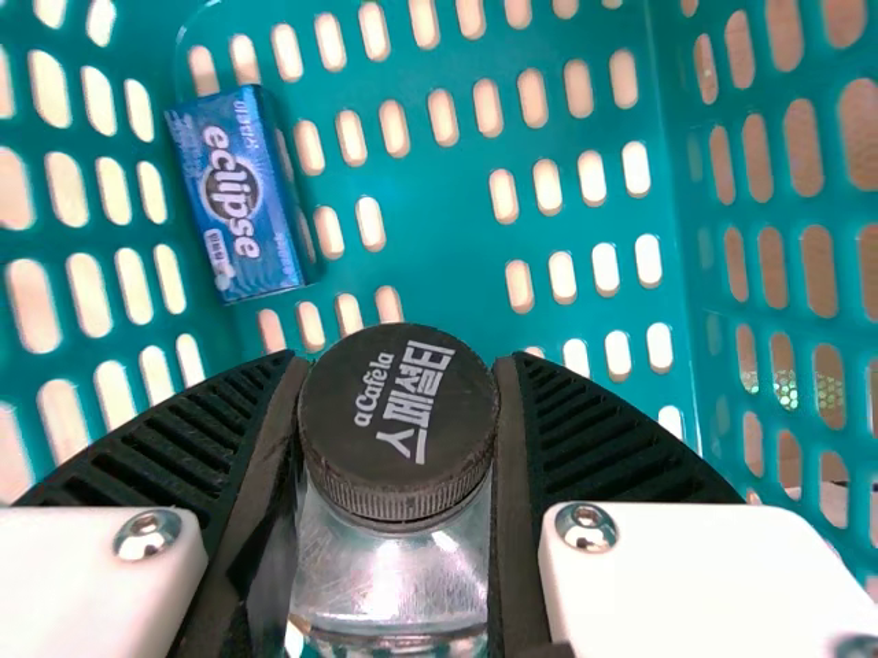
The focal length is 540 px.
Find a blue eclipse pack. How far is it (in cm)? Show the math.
Position in the image: (242, 191)
Edges: (214, 95), (272, 292)
Apparent size = √((272 - 214)² + (292 - 95)²) = 205 px
Physical size ≈ 7.5 cm
Depth = focal length × physical size / apparent size = 540 × 7.5 / 205 = 19.8 cm
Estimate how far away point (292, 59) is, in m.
0.212
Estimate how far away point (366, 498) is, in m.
0.093
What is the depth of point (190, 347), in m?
0.201
